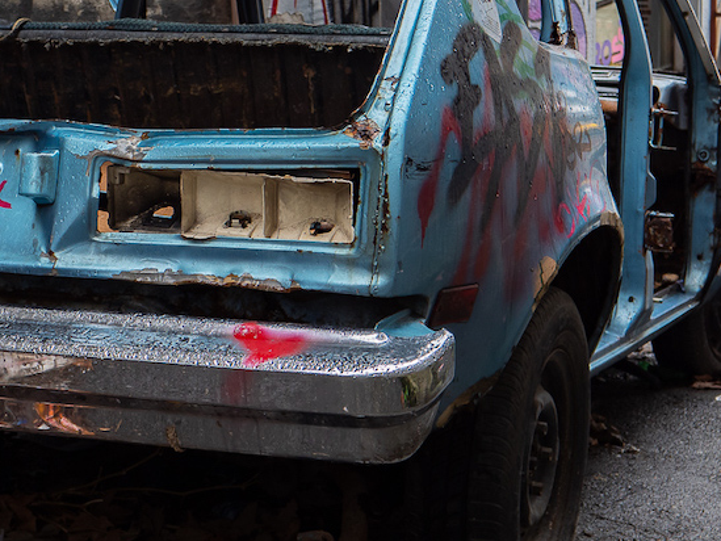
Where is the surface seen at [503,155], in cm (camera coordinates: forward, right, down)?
(294, 30, -25)

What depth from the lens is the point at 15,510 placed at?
3.68 m

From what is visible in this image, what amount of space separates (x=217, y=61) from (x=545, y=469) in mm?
1391

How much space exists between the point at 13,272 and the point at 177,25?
137cm

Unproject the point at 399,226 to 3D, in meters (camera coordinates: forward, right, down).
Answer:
(2.57, 0.07, -0.08)

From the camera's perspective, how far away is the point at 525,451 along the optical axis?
3.23m

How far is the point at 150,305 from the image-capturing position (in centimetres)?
276

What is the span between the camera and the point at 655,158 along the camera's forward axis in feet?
17.2

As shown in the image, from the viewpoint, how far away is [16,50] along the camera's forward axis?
388cm

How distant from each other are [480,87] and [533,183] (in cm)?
36

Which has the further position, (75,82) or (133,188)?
(75,82)

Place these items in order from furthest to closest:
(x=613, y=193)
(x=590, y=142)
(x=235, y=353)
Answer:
(x=613, y=193) > (x=590, y=142) > (x=235, y=353)

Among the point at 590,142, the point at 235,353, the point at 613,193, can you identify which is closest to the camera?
the point at 235,353

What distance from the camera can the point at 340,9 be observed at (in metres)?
9.22

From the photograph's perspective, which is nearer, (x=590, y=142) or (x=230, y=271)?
(x=230, y=271)

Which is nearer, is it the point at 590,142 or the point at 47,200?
the point at 47,200

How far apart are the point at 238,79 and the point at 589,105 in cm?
94

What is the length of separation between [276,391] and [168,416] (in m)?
0.23

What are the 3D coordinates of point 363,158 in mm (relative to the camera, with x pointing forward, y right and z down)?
(2551, 4, -209)

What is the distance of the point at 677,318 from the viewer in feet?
16.1

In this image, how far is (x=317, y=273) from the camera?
8.50 feet

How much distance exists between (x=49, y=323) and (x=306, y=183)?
0.57m

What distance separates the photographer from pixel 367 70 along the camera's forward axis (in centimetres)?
360
